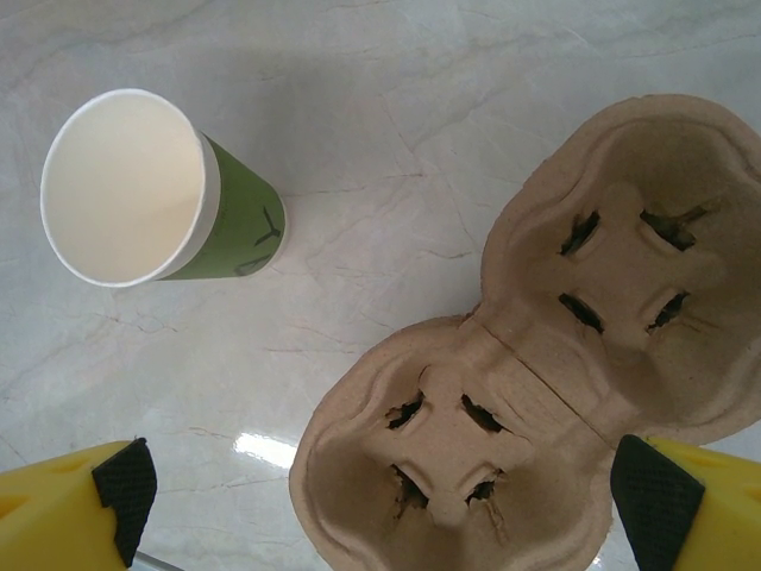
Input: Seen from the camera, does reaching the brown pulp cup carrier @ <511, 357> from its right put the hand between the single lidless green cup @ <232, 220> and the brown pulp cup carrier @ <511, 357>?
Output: No
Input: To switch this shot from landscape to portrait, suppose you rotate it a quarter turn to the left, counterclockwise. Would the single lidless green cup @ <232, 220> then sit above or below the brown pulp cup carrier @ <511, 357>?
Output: Below
